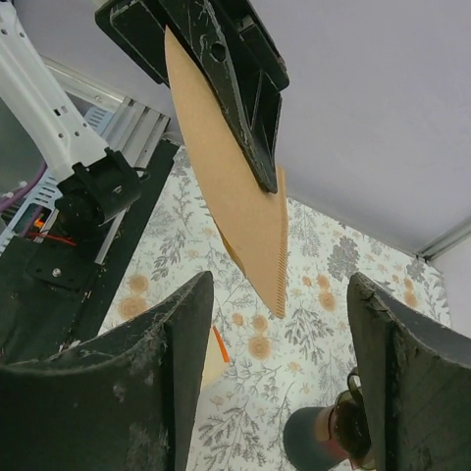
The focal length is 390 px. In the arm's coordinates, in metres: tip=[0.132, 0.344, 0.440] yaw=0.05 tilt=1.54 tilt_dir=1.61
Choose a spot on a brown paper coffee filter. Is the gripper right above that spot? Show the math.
Brown paper coffee filter: at (250, 216)
Where the gripper would land: (92, 446)
Error right in the picture ~ 0.000 m
Error up in the picture ~ 0.056 m
Picture right, in the arm's axes = (cos(yaw), sin(yaw)) = (cos(0.05), sin(0.05)) = (0.999, 0.050)
Picture up, in the arm's axes = (-sin(yaw), cos(yaw)) = (-0.050, 0.999)
Move = error right * picture right + error up * picture up = 0.000 * (0.999, 0.050) + 0.056 * (-0.050, 0.999) = (-0.003, 0.056) m
Target = tip + move = (0.132, 0.344) + (-0.003, 0.056) = (0.129, 0.400) m
Length of the move = sqrt((-0.003)**2 + 0.056**2) = 0.056 m
Lined up (within 0.02 m)? 0.056 >= 0.02, so no
